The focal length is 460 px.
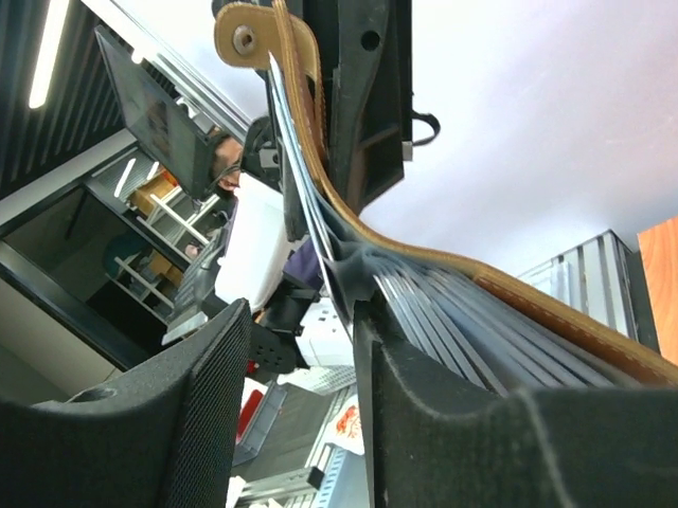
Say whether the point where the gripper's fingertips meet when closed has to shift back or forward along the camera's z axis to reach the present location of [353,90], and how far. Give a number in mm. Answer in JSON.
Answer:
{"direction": "forward", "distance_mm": 27}

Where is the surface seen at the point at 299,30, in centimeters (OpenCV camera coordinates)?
(-1.6, -9.1, 18.4)

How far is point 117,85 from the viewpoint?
0.681m

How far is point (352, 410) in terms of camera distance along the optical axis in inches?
32.60

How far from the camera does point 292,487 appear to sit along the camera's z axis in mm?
780

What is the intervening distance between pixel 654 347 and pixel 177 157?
69.7 cm

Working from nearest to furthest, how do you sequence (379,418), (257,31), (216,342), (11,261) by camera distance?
1. (379,418)
2. (216,342)
3. (257,31)
4. (11,261)

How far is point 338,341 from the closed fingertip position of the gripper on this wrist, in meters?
0.323

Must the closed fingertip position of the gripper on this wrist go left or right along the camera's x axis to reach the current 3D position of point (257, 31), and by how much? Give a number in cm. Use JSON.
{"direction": "left", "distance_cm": 2.1}

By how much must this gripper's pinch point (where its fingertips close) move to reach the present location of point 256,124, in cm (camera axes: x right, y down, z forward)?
(-4.9, -11.5, 18.7)

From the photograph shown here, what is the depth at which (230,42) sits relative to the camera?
0.181 meters

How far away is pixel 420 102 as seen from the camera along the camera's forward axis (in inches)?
24.93

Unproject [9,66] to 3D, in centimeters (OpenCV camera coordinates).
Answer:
(-211.1, -120.3, 279.5)

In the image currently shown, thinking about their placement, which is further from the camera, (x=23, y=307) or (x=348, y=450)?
(x=23, y=307)

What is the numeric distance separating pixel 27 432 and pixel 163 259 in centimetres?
491.0

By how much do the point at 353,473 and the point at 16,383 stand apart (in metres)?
4.262

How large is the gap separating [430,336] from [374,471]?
0.033m

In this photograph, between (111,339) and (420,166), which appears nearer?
(420,166)

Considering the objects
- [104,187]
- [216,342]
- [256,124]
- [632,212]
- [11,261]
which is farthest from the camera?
[104,187]

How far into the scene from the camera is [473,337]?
0.107m

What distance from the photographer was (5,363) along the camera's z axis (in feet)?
12.614

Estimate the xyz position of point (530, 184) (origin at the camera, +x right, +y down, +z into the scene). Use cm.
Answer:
(26.7, -9.7, 64.5)

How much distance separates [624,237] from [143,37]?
76.1 centimetres

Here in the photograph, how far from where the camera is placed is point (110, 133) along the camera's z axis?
178.41 inches

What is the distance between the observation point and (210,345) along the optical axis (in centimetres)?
10.1

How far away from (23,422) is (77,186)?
15.915ft

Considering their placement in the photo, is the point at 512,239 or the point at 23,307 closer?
the point at 512,239
